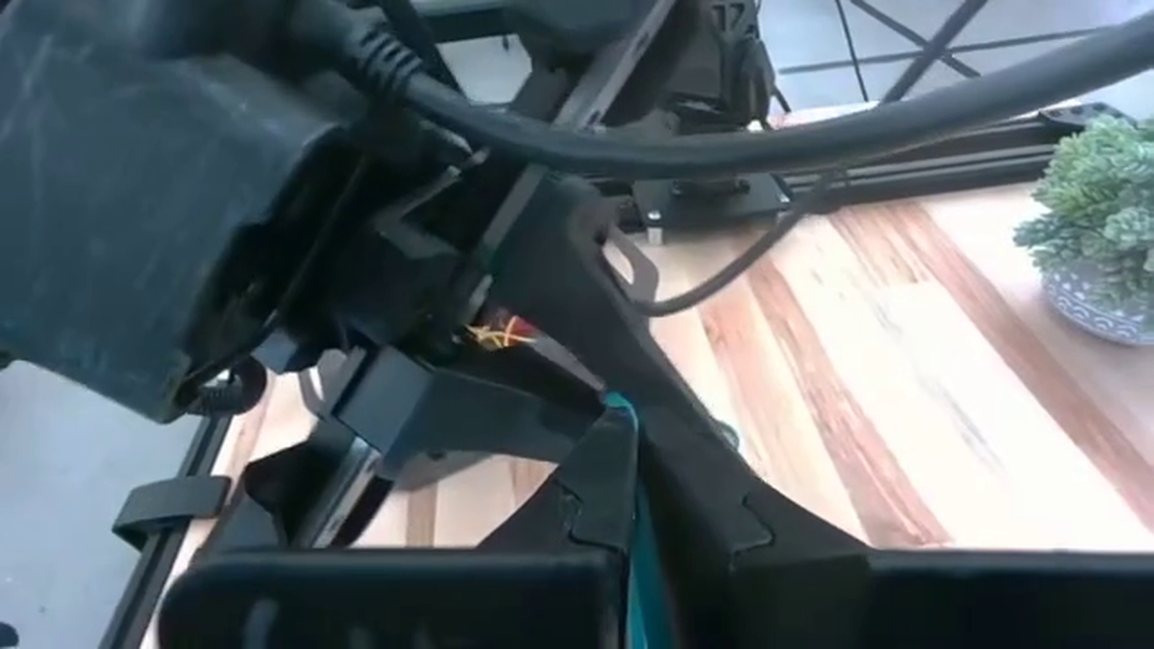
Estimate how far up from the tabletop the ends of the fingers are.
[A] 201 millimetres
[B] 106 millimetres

A

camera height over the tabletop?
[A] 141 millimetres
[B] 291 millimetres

B

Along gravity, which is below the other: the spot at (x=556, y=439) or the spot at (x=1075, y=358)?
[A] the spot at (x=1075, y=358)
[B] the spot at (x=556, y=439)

A

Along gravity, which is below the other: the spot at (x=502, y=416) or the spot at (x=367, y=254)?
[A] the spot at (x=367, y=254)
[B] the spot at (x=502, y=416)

B

